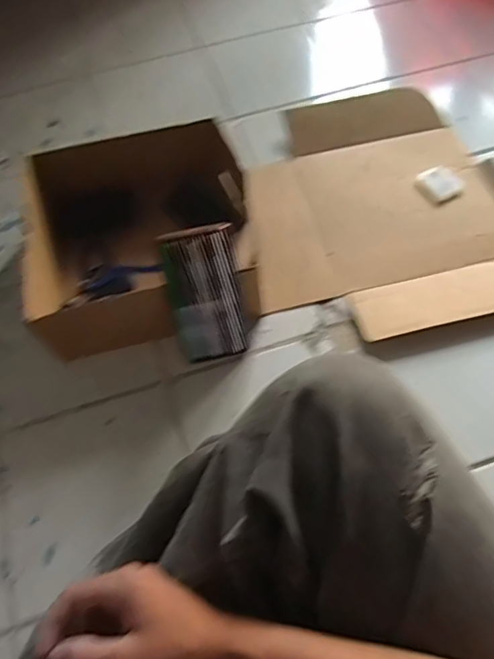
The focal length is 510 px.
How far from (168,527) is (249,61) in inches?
31.84

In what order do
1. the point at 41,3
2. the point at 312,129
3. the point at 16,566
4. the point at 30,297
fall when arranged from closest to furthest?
the point at 16,566 < the point at 30,297 < the point at 312,129 < the point at 41,3

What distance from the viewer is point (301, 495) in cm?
32.6

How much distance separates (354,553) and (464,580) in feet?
0.231

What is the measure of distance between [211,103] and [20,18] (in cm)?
46.8

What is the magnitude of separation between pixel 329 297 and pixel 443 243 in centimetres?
17.4

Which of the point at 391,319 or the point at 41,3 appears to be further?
the point at 41,3

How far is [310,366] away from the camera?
36.8 centimetres

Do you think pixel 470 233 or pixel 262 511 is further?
pixel 470 233

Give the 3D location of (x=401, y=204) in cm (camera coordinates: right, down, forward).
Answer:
(21.0, -17.0, 69.7)

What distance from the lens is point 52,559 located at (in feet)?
1.714

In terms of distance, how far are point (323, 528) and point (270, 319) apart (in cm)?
34.2

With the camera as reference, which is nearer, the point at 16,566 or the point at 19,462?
the point at 16,566

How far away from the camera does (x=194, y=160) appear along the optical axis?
0.717 metres

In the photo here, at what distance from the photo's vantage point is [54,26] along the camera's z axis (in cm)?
103.1

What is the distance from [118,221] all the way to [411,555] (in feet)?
1.850

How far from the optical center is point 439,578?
12.27 inches

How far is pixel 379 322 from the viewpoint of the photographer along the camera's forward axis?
23.97 inches

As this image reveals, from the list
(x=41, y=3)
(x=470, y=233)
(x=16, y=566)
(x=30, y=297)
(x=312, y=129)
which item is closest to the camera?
(x=16, y=566)

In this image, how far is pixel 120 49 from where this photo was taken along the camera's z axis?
91.0 cm

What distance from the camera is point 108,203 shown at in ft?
2.298

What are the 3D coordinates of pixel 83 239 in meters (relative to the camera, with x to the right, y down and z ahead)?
(-0.220, -0.122, 0.690)

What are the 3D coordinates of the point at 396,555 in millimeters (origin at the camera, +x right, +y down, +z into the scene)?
(91, 138, 313)
